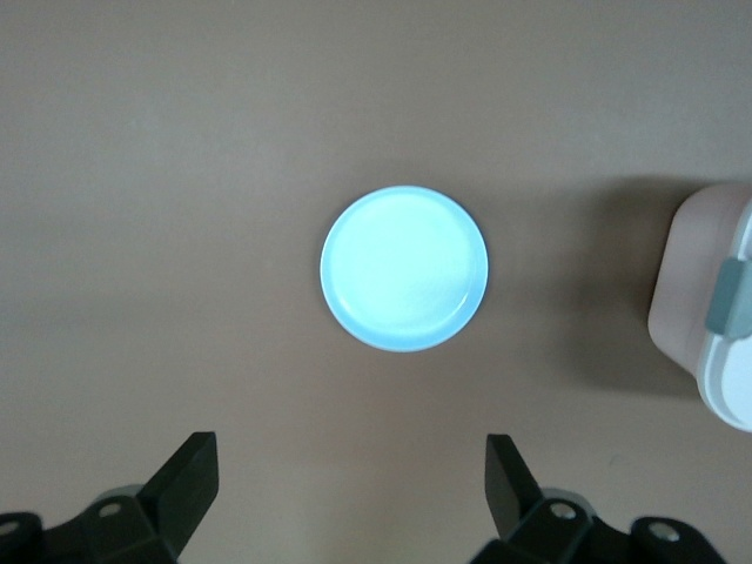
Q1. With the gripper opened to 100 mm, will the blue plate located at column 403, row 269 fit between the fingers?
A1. Nope

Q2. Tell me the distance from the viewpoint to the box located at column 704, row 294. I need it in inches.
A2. 16.4

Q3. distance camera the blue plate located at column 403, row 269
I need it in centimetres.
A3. 51.8

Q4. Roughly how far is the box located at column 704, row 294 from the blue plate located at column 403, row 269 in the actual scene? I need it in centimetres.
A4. 29.2

